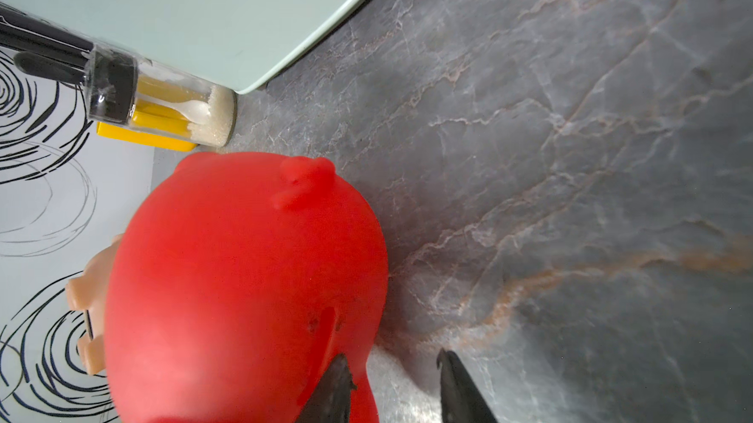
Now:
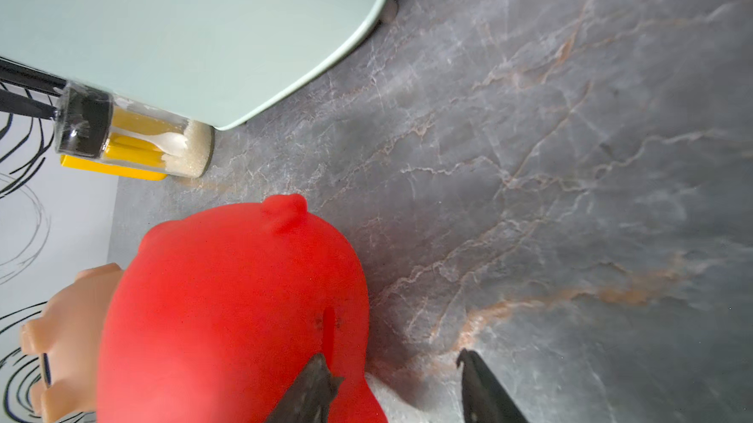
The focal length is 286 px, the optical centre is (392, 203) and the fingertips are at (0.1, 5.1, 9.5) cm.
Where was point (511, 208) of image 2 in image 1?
[563, 159]
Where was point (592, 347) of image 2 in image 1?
[667, 325]
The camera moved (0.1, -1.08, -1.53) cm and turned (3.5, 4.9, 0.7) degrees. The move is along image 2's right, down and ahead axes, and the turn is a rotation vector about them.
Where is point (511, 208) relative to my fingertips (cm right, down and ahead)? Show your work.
Same point in image 1: (563, 159)
Lens distortion: small, but non-square pixels can throw off triangulation
Estimated depth ≈ 12.1 cm
Right of the camera = (x - centre x) * depth / focal length = (511 - 392) * 12.1 / 286 = 5.0 cm
Down from the camera = (y - centre y) * depth / focal length = (208 - 203) * 12.1 / 286 = 0.2 cm
From the fingertips = (right, down, depth) - fingertips = (5.0, 0.2, 12.1) - (0.1, 5.1, 9.5) = (4.9, -4.9, 2.6) cm
If I closed now, would that point be between the fingertips? no
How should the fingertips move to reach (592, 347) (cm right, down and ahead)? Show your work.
Same point in image 1: (667, 325)
Lens distortion: small
Corrected for the turn = (667, 325) rotated by (-3.5, -4.9, -0.7) degrees = (631, 333)
Shift in x = 631 - 592 = 39 px
Pixels from centre = 631 - 392 = 239 px
Depth = (focal length * move right - pixels from centre * move ahead) / shift = (286 * 0.1 - 239 * (-1.53)) / 39 = (28.6 - (-365.67)) / 39 = 394.27 / 39 = 10.1 cm
Right of the camera ≈ 7.1 cm
Down from the camera ≈ 4.7 cm
From the fingertips = (right, down, depth) - fingertips = (7.1, 4.7, 10.1) - (0.1, 5.1, 9.5) = (7.0, -0.4, 0.6) cm
If I closed now, would that point be between the fingertips? no
